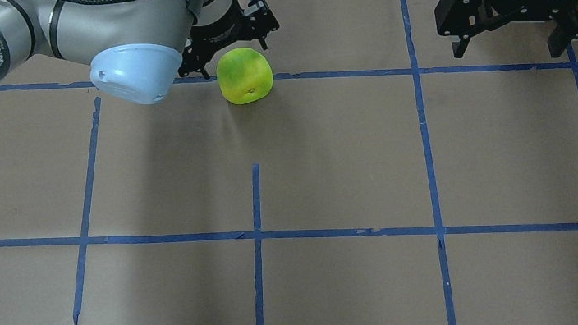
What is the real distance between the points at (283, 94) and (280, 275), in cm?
26.1
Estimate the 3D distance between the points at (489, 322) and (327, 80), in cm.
39.0
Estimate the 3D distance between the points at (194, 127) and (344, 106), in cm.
22.8
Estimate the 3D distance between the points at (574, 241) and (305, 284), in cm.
36.1
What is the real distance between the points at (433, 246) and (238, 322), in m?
0.28
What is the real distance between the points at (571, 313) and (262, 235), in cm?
40.2
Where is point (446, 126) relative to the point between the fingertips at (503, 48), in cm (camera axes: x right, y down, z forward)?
3.6, 9.7, 26.2
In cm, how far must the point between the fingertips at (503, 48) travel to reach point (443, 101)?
29.1
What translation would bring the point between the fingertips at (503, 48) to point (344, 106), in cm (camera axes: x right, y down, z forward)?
-10.7, 6.8, 28.9
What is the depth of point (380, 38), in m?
0.90
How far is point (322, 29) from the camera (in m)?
0.91
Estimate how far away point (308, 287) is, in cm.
75.3
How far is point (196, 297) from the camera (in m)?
0.76
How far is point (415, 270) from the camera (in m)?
0.76
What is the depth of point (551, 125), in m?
0.83
